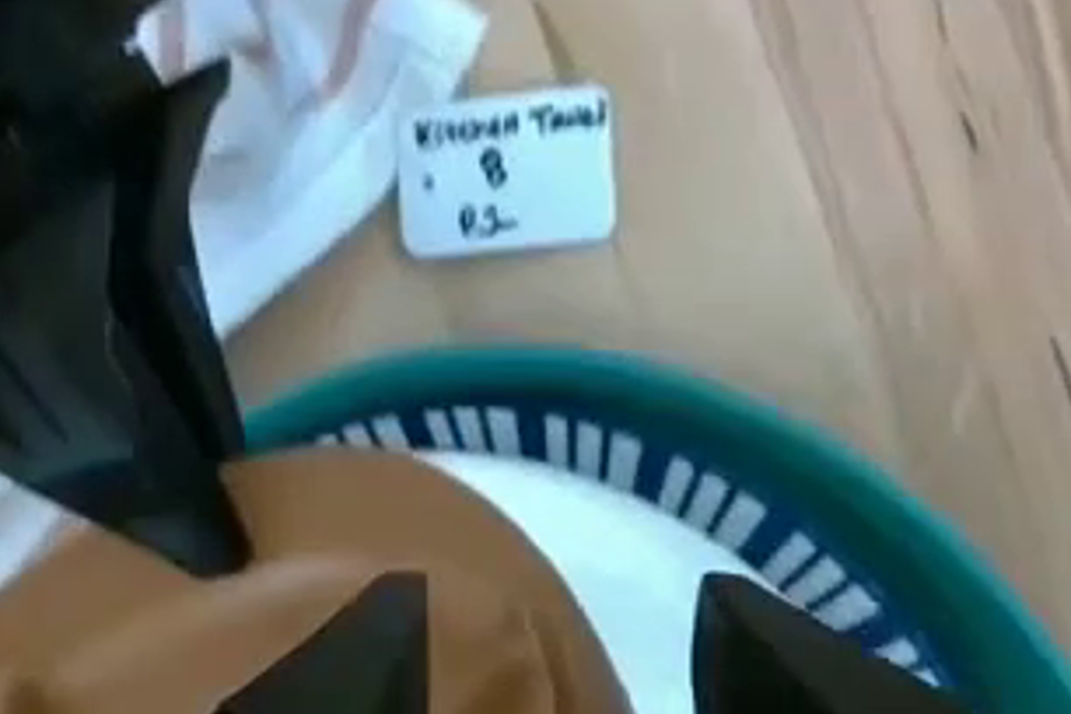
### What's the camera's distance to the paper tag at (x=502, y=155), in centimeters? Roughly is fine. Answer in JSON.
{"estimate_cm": 26}

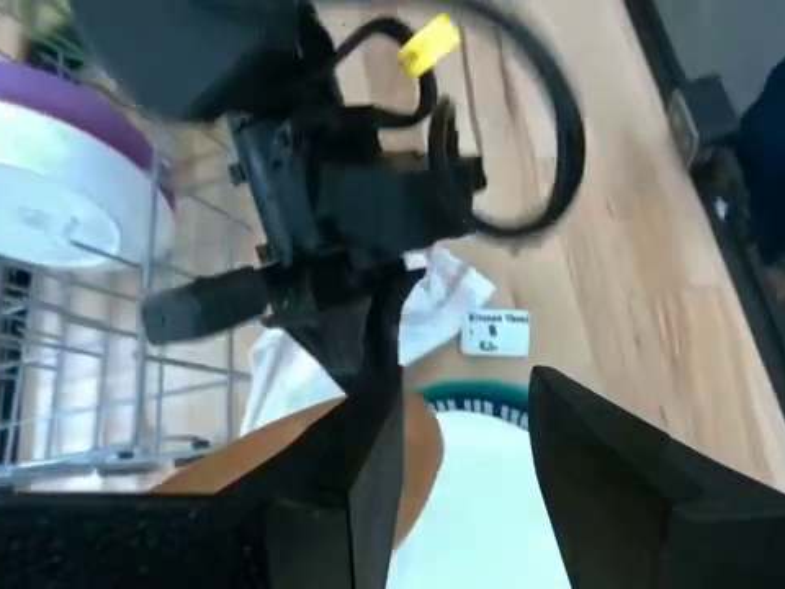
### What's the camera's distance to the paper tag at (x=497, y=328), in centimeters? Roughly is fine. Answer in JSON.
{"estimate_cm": 39}

